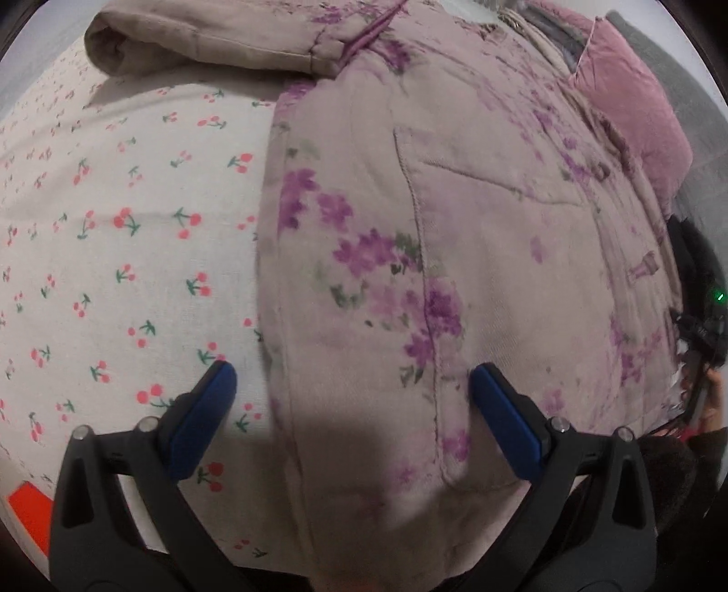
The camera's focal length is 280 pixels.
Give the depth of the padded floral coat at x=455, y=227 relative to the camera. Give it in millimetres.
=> I'd say 115 mm.
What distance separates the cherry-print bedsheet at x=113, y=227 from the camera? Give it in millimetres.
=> I'd estimate 89 mm.
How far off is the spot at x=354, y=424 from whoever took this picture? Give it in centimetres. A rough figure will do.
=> Maybe 8 cm.
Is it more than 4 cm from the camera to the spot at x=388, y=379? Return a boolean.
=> true
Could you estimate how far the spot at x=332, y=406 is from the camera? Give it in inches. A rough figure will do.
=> The depth is 3 in.
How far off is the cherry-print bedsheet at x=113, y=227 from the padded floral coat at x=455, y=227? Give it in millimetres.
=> Roughly 154 mm.
